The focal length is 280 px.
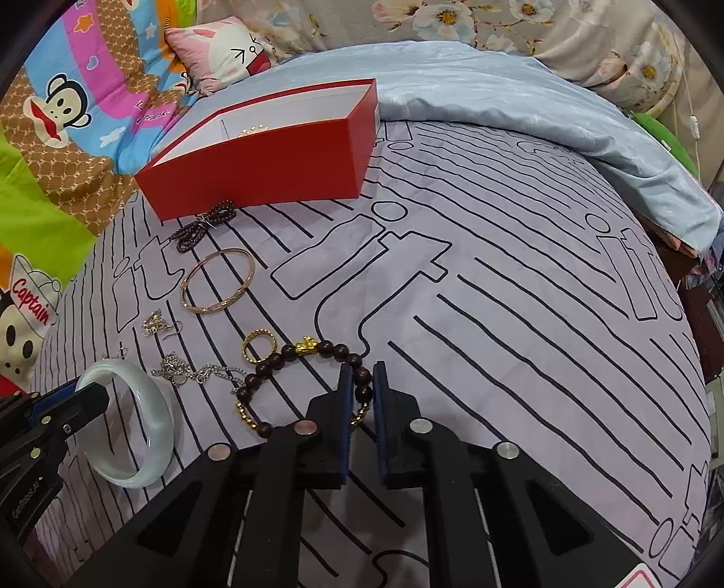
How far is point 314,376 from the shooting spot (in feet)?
0.43

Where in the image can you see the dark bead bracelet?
(312,348)

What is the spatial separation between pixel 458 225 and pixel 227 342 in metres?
0.16

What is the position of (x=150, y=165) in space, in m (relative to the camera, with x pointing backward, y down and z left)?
(-0.208, -0.149, 0.228)

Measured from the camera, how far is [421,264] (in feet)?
0.53

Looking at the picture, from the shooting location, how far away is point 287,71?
0.57m

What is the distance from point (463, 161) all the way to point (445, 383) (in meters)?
0.21

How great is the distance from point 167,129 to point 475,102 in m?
0.59

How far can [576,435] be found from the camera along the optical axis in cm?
9.2

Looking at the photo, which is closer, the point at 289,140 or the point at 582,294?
the point at 582,294

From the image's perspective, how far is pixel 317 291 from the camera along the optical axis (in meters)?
0.16

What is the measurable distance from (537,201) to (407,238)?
121 millimetres

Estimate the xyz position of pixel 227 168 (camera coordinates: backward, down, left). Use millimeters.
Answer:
(-186, -109, 108)

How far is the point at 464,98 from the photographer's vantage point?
27.8cm

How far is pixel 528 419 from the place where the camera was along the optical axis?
10.3cm

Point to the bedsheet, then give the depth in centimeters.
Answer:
[498, 317], 13.4 centimeters

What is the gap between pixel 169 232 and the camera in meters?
0.22

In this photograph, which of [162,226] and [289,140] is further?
[162,226]

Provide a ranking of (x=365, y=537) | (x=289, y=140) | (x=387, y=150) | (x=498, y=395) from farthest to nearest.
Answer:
(x=387, y=150) > (x=289, y=140) > (x=498, y=395) > (x=365, y=537)
